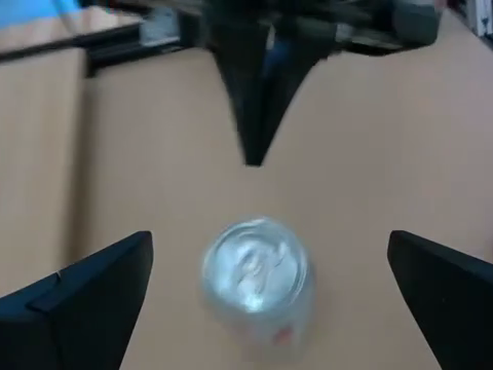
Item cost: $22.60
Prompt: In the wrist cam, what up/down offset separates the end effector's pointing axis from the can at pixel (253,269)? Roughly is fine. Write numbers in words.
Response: Seventy millimetres down

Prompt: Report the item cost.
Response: The item cost is $22.60.

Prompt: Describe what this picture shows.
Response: A silver-topped can stands on a tan surface between two dark gripper fingers, with another dark robotic gripper-like device reaching in from the top.

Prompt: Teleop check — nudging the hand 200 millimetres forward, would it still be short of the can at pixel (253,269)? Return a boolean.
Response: False

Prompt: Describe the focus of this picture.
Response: Blurry, especially the background.

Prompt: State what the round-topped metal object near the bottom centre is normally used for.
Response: It is a can, normally used to hold a drink.

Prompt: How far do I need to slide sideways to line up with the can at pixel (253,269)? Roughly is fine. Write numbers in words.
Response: Two millimetres left

